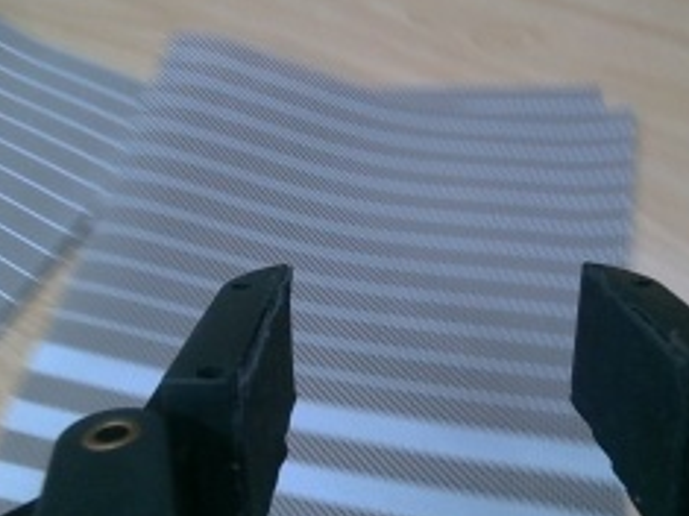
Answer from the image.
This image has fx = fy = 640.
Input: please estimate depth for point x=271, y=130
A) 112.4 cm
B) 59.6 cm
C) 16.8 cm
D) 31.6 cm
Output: D
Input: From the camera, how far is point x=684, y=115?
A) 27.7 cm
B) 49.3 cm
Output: A
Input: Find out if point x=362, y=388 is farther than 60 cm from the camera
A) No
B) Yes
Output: A
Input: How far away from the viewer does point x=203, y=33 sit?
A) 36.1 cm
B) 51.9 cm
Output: A
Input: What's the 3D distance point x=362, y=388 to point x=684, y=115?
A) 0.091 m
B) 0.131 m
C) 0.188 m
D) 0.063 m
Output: C
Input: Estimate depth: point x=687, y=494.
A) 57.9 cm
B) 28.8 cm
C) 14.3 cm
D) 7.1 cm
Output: D
